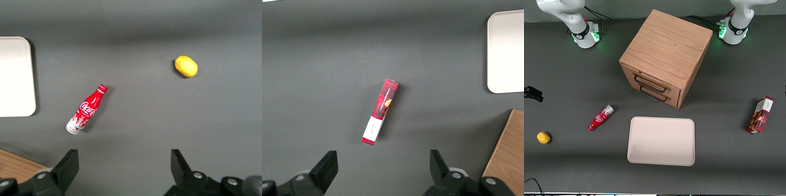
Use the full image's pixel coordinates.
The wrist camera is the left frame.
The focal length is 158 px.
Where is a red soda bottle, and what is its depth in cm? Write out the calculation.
Location: (86, 108)
Edge pixels: (69, 132), (105, 86)
Size in pixels = √((105 - 69)² + (132 - 86)²) = 58 px
True size ≈ 19.7 cm
Distance from the camera = focal length · true size / size in pixels = 158 · 19.7 / 58 = 53.7 cm
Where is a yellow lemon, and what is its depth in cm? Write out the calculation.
Location: (186, 66)
Edge pixels: (176, 58), (196, 74)
Size in pixels = √((196 - 176)² + (74 - 58)²) = 26 px
True size ≈ 8.4 cm
Distance from the camera = focal length · true size / size in pixels = 158 · 8.4 / 26 = 51.0 cm
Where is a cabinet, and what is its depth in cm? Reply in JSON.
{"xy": [16, 165], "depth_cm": 53.9}
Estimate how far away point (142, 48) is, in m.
0.542
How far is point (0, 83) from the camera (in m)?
0.544
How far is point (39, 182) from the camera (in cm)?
9.1
